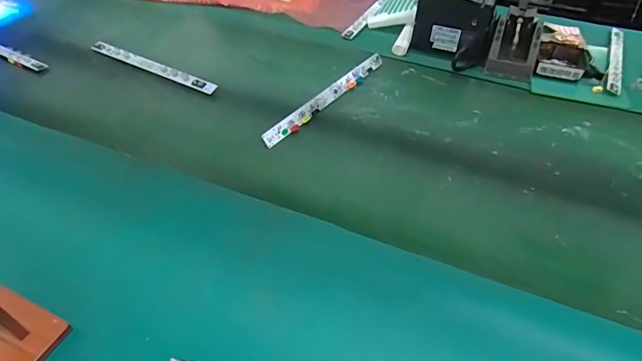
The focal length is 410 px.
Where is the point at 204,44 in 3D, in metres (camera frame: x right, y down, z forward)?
(-0.220, -0.258, 0.779)

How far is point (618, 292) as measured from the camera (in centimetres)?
42.4

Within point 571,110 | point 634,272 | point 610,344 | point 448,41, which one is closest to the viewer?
point 610,344

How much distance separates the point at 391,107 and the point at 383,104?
15 millimetres

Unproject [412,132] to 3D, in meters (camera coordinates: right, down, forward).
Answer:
(0.133, -0.070, 0.601)

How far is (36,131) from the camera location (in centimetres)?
59.8

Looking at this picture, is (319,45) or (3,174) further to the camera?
(319,45)

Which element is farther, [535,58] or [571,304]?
[535,58]

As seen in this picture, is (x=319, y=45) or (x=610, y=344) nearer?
(x=610, y=344)

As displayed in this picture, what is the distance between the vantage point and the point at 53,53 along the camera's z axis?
0.75m

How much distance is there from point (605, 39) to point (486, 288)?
26.56 inches

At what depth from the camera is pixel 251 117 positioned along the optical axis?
61.1 centimetres

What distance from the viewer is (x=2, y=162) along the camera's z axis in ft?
1.89

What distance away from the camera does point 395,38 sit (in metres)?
0.79

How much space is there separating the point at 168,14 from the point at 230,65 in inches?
10.02

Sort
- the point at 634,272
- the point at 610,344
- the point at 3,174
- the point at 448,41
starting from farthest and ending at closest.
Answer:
1. the point at 448,41
2. the point at 3,174
3. the point at 634,272
4. the point at 610,344

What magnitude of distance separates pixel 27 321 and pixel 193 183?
206mm

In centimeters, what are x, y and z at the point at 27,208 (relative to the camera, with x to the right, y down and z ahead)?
(-40.3, 3.8, 56.6)

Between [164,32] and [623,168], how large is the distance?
807mm

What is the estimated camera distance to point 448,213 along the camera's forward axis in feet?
1.66

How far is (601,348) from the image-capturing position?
0.39m

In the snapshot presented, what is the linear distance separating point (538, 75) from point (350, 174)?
0.40 metres

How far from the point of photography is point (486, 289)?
1.406ft
